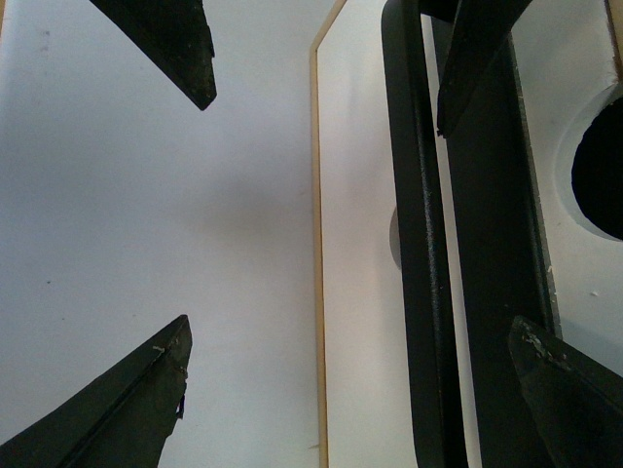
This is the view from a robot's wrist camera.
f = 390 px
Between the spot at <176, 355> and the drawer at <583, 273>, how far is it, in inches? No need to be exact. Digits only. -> 4
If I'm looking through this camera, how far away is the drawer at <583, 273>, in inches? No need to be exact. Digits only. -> 4
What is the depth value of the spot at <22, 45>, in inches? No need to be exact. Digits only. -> 9
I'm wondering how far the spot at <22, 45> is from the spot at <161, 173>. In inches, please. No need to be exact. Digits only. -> 4
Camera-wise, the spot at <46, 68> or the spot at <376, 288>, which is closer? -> spot at <376, 288>
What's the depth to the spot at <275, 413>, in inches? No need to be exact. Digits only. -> 9
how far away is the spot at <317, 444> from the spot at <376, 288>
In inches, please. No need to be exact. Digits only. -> 5
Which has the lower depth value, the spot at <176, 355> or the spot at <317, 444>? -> spot at <176, 355>
